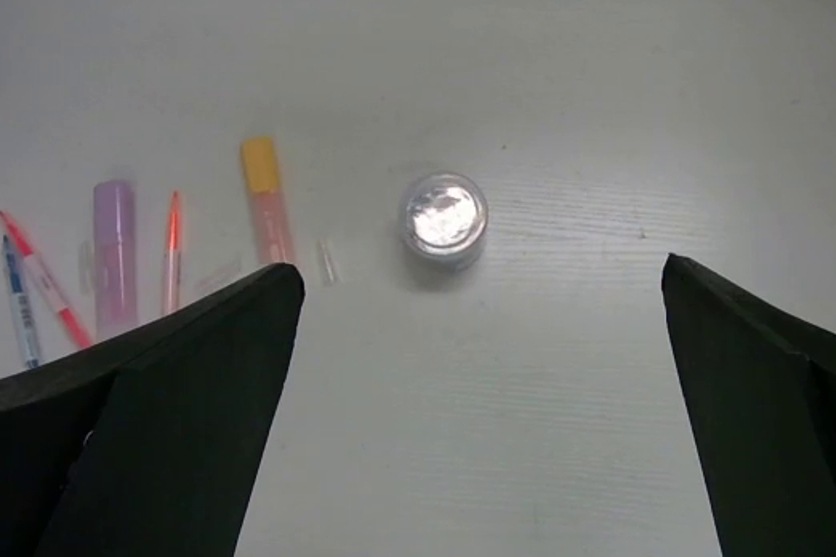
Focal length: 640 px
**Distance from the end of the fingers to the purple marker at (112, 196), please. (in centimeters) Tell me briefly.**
The purple marker at (112, 196) sits 39.7 centimeters from the gripper's fingertips.

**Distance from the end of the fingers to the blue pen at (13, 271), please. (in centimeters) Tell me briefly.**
The blue pen at (13, 271) sits 44.1 centimeters from the gripper's fingertips.

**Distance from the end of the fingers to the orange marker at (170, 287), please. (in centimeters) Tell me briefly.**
The orange marker at (170, 287) sits 36.8 centimeters from the gripper's fingertips.

